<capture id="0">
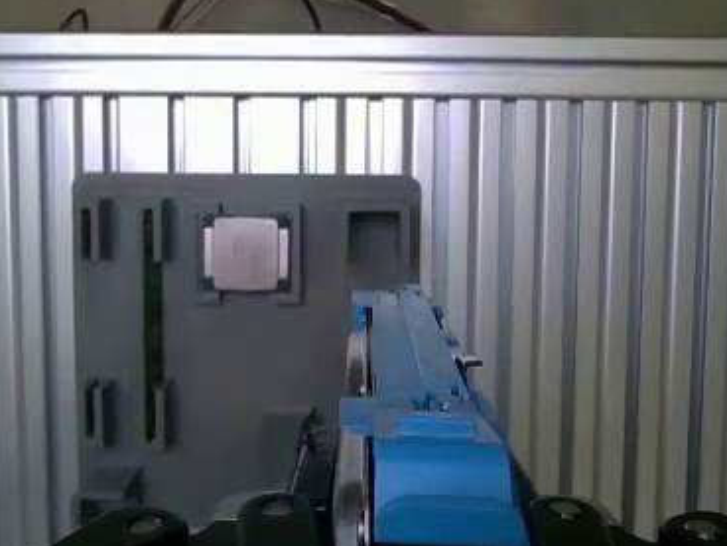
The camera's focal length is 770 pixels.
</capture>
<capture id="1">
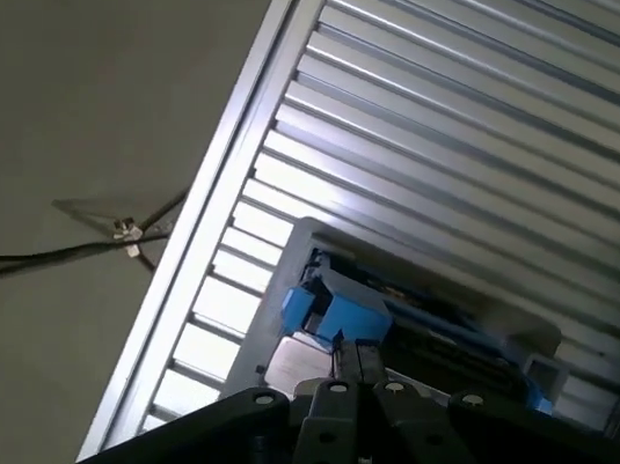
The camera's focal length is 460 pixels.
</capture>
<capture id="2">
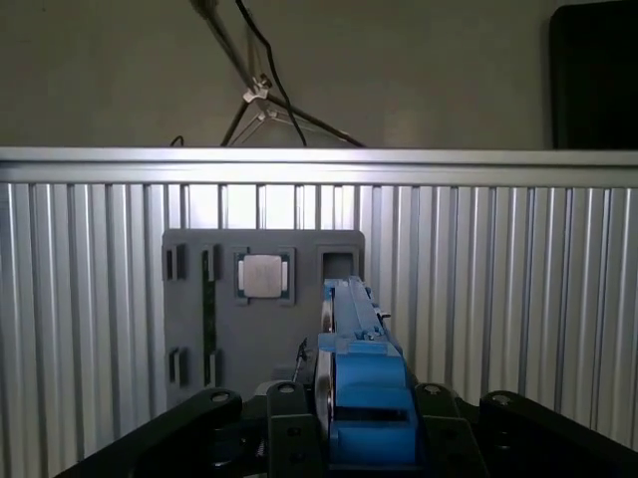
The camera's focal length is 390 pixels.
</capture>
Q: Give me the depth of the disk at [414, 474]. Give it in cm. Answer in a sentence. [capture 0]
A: The depth of the disk at [414, 474] is 10.6 cm.
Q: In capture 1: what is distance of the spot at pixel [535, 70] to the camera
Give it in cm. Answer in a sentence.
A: The spot at pixel [535, 70] appears at a camera distance of 32.6 cm.
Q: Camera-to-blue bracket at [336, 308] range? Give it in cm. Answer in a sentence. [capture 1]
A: The camera is separated from the blue bracket at [336, 308] by 18.4 cm.
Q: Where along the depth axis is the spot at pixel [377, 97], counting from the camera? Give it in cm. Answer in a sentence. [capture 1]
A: The distance between the lens and the spot at pixel [377, 97] is 33.4 cm.
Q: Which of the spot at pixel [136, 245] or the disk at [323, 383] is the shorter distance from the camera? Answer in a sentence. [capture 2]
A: Checking the spot at pixel [136, 245] against the disk at [323, 383], the one with less depth is the disk at [323, 383].
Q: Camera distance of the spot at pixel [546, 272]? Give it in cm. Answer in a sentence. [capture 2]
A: Measured from the camera, the spot at pixel [546, 272] is 40.8 cm away.
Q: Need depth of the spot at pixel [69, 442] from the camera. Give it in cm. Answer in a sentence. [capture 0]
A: The spot at pixel [69, 442] sits 47.8 cm from the camera.
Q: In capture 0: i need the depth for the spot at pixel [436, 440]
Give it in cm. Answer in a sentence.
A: The photo places the spot at pixel [436, 440] at a depth of 11.0 cm.
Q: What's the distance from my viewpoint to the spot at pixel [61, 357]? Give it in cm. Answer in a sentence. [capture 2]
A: The spot at pixel [61, 357] appears at a camera distance of 41.3 cm.
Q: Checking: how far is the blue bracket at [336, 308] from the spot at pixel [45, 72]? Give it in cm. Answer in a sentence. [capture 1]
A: A straight line from the blue bracket at [336, 308] to the spot at pixel [45, 72] would be 121.7 cm long.
